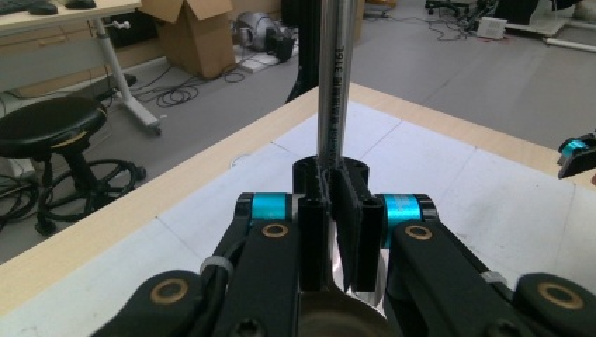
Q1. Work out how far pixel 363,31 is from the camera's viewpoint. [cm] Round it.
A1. about 291 cm

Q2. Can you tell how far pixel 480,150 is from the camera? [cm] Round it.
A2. about 46 cm

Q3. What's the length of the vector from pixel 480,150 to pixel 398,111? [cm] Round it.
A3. about 17 cm

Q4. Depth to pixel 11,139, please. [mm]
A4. about 833 mm

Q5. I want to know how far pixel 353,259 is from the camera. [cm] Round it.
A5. about 8 cm

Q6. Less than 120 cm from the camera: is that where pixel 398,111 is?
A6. yes

